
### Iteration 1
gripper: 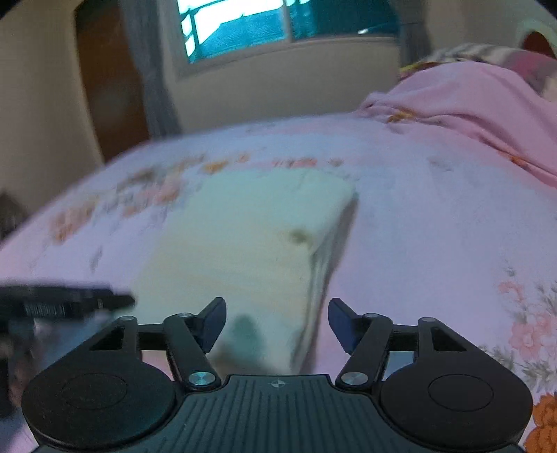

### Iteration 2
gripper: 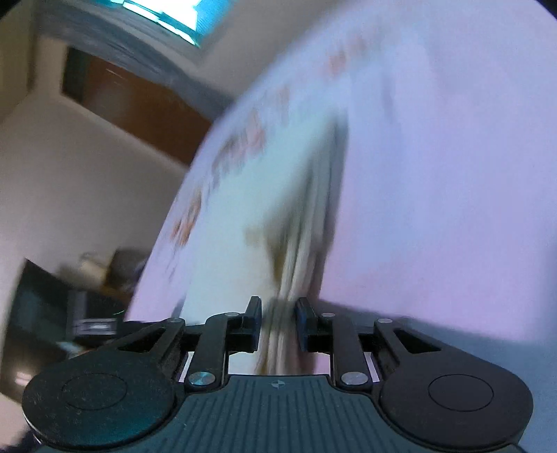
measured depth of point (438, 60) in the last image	16 centimetres.
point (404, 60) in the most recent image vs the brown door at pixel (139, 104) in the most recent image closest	Point (404, 60) in the most recent image.
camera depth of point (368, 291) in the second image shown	14 centimetres.
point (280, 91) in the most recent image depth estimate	54 centimetres.
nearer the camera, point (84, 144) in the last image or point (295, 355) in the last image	Point (295, 355) in the last image.
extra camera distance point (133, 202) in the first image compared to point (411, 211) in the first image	18 centimetres.
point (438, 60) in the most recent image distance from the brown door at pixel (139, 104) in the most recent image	247 centimetres.
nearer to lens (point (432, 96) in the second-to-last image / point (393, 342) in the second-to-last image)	Point (393, 342) in the second-to-last image.
